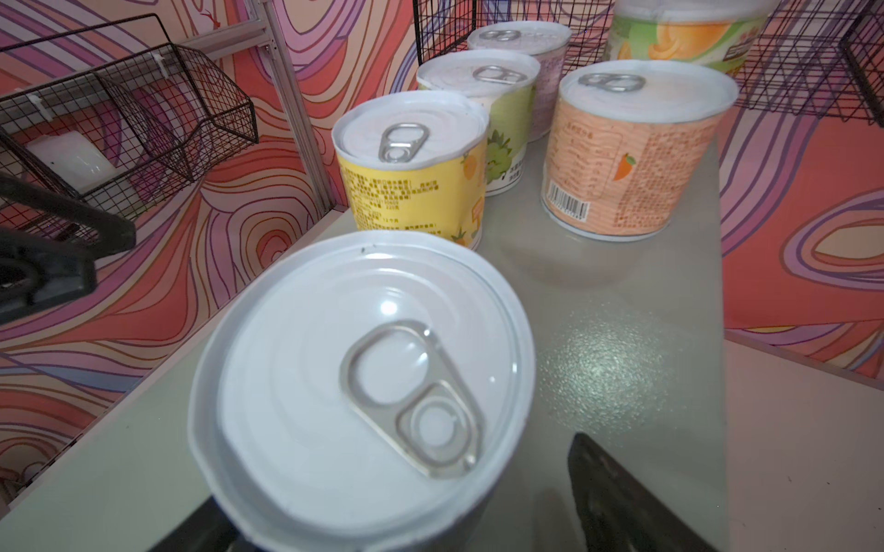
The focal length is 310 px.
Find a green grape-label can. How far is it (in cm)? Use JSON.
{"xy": [492, 75], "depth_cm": 18.7}
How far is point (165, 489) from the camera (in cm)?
11.2
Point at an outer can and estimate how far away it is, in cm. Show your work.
Location: (410, 140)
Opposite edges: (339, 164), (482, 171)
Span in the image = sqrt((482 - 339)**2 + (171 - 164)**2) = 143 px
Physical span ~ 6.5 cm
Distance from the camera = focal length * physical span / span in the image = 310 * 6.5 / 143 = 14.1 cm
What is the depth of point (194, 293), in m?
0.650
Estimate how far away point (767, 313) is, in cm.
48.9
